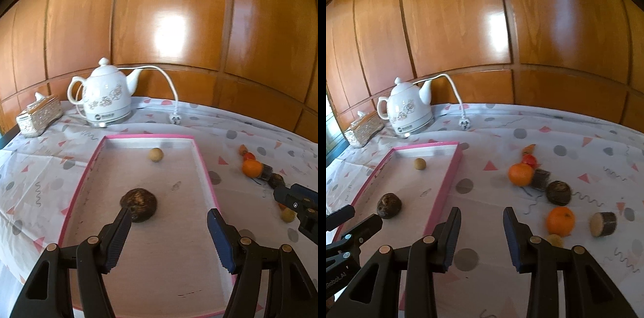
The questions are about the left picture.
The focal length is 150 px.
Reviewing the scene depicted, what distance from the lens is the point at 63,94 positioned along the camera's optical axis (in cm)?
55.7

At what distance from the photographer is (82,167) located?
268 millimetres

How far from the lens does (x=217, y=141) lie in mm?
342

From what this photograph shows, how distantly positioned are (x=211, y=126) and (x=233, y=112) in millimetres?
154

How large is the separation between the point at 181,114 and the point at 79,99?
42.4cm

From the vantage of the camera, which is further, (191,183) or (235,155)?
(235,155)

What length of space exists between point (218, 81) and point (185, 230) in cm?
47.5

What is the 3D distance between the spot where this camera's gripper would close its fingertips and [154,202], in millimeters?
62

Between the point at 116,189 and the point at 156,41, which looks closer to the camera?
the point at 116,189

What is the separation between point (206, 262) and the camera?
0.138 m

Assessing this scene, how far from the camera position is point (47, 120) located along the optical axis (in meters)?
0.427

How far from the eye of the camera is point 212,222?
94mm

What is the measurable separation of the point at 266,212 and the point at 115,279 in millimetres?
245

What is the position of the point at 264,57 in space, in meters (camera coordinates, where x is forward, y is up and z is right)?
(0.325, 0.355, 0.345)

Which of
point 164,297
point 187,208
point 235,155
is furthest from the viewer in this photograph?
point 235,155

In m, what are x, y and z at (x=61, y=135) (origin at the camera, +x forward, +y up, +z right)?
(0.379, 0.075, -0.295)

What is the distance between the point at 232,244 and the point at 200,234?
0.382 ft

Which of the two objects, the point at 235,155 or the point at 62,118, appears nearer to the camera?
the point at 235,155

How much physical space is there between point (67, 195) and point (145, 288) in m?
0.187

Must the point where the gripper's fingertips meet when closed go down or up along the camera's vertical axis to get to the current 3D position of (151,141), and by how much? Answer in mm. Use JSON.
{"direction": "up", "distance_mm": 81}

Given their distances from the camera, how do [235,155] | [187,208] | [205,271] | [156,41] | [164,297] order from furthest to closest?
[156,41]
[235,155]
[187,208]
[205,271]
[164,297]

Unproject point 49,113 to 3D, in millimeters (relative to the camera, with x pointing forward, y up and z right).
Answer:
(429, 175, -404)

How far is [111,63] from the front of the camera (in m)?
0.457

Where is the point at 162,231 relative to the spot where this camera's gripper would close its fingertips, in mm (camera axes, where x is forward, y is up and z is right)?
(46, -45, -4)

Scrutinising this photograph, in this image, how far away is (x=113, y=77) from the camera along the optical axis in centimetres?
35.1

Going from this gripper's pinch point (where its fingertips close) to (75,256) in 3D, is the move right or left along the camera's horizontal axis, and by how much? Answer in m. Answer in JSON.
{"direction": "left", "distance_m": 0.055}

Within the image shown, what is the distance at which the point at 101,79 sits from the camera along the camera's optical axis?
0.342m
